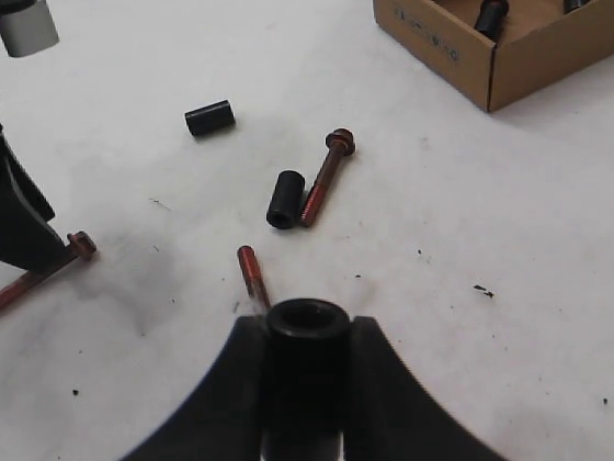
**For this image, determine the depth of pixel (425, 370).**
approximately 25 centimetres

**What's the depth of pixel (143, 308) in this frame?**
approximately 30 centimetres

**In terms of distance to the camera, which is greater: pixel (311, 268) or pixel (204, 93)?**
pixel (204, 93)

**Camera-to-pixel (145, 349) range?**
approximately 29 centimetres

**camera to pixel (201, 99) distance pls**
approximately 42 centimetres

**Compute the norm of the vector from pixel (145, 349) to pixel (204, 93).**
approximately 22 centimetres

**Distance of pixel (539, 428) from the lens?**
approximately 23 centimetres

